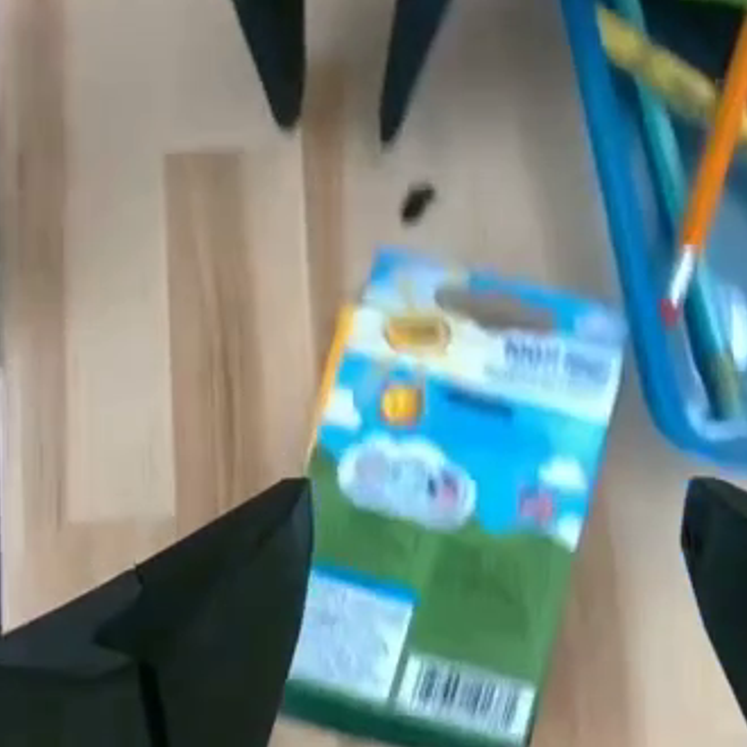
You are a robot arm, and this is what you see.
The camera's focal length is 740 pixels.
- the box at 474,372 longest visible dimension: 119 millimeters
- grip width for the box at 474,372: 67 millimeters
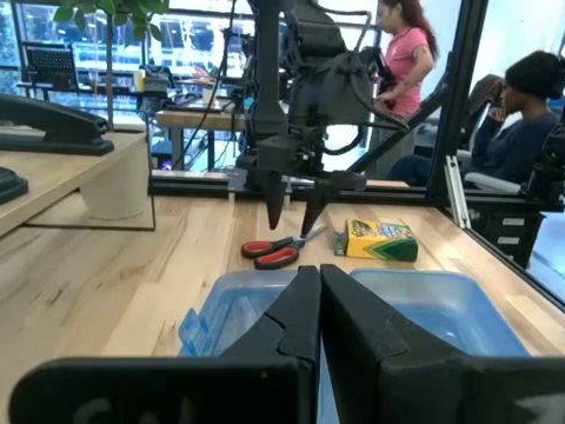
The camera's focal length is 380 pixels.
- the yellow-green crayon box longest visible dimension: 117 millimeters
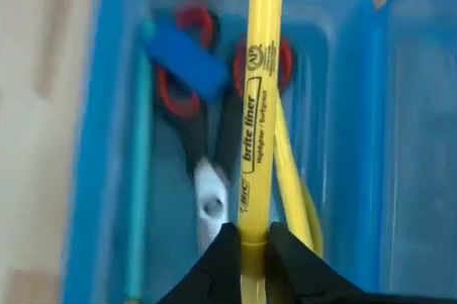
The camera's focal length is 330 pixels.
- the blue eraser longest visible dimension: 48 millimeters
